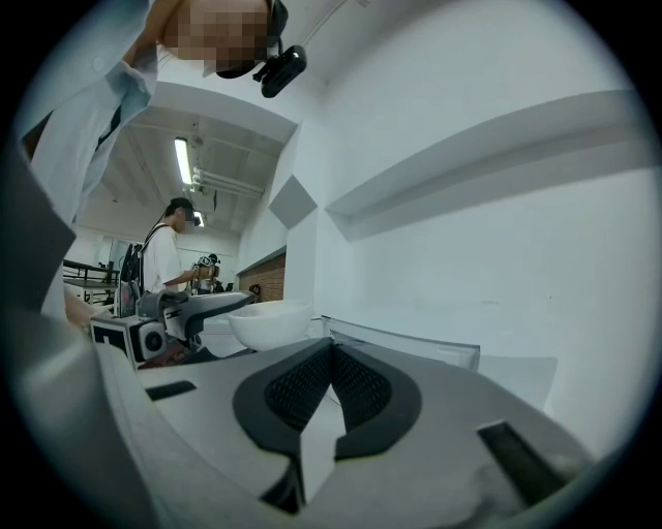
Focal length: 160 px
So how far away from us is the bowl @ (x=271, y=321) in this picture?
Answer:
0.4 ft
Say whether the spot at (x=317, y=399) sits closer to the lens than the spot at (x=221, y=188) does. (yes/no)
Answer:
Yes
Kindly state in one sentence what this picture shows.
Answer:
The picture shows a gripper with dark fingertips in the foreground of a white room, with a white bowl and two people beyond it.
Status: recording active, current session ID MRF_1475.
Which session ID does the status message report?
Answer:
MRF_1475
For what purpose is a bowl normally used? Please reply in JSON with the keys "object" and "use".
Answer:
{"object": "bowl", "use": "holding food or liquids"}
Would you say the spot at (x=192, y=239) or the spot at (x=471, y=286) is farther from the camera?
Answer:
The spot at (x=192, y=239)
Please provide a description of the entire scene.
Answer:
The photograph is a fisheye view over a grey gripper with dark, textured fingertips, set in a room with white walls. A white bowl stands beyond the gripper, and a person in pale clothing leans in at the upper left. Further back, another person wearing a dark cap and a white top stands beneath a bright ceiling light.
